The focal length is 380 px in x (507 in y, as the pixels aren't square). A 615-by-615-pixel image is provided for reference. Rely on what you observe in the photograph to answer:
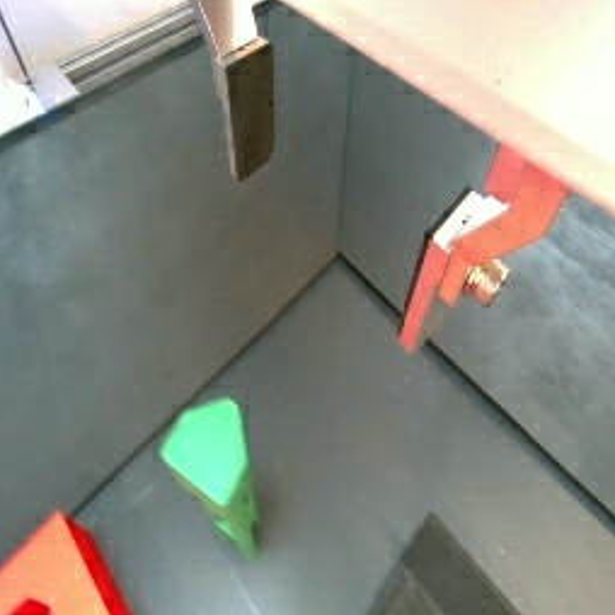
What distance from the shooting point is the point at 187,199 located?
35.0 cm

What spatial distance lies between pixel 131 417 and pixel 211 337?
89mm

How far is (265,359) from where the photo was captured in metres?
0.389

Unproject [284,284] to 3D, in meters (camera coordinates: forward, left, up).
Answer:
(0.410, 0.025, 0.019)

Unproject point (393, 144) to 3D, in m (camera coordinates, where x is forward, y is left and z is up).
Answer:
(0.411, -0.093, 0.133)

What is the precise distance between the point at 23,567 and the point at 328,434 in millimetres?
240

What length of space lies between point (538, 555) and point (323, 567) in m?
0.177

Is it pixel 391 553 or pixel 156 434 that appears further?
pixel 156 434

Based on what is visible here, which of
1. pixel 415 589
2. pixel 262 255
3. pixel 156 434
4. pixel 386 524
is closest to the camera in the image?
pixel 415 589

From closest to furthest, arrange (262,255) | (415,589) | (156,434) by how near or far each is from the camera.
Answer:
(415,589) → (156,434) → (262,255)

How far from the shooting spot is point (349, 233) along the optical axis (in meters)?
0.441

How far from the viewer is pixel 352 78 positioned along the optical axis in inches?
17.26

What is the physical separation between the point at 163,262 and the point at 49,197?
9.4 cm

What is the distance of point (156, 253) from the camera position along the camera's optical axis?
337 millimetres

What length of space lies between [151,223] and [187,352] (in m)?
0.094

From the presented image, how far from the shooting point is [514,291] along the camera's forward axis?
0.353 m

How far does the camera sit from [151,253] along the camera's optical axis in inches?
13.17

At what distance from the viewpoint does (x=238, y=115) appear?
128 mm

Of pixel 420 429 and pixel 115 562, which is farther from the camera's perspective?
pixel 420 429

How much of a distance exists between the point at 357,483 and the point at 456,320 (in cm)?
15.6

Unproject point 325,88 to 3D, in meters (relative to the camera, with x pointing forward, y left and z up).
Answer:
(0.423, -0.020, 0.183)

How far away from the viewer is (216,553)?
0.305m

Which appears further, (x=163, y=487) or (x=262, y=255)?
(x=262, y=255)
